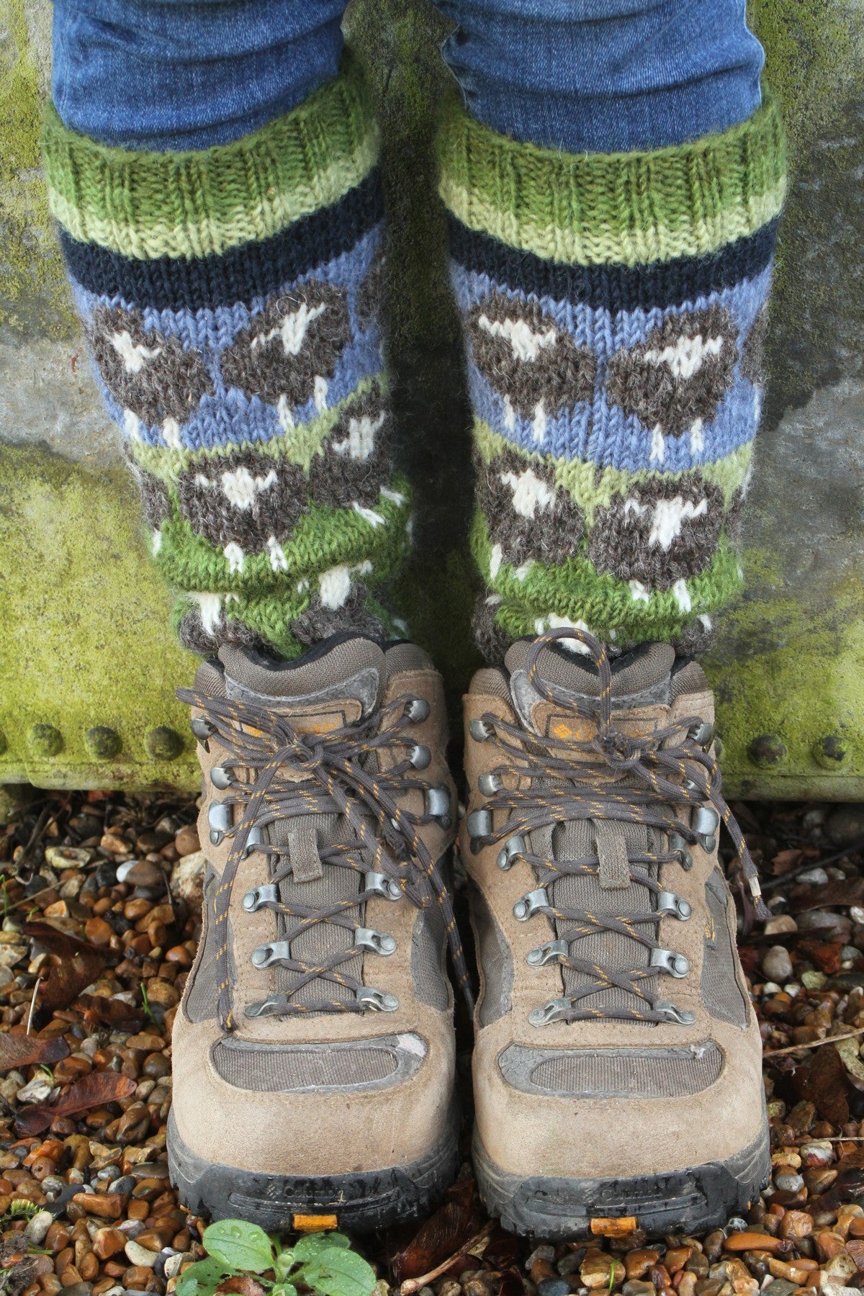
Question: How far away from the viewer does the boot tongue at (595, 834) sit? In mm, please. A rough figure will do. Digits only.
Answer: 695

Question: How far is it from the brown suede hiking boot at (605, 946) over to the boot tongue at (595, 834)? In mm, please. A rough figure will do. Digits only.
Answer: 44

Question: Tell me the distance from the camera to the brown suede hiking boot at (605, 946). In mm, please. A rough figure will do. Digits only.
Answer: 677

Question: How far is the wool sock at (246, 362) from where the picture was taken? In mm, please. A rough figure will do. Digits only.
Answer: 657

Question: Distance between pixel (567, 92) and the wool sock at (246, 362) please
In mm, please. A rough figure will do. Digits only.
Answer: 145

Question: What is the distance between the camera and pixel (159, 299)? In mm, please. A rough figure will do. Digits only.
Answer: 645

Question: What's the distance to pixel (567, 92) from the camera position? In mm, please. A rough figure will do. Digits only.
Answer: 612

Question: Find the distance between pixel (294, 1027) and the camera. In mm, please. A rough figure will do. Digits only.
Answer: 663

